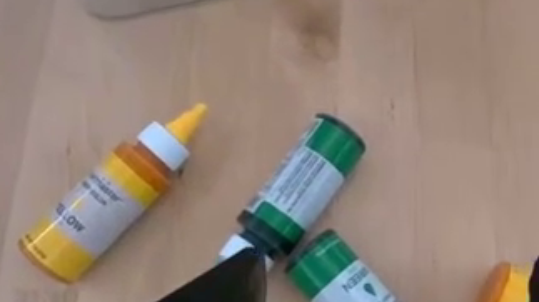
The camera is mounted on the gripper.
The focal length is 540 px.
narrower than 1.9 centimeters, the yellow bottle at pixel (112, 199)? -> nope
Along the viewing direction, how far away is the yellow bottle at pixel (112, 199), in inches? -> 11.1 inches
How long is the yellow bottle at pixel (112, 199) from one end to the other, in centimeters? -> 11.8 centimeters
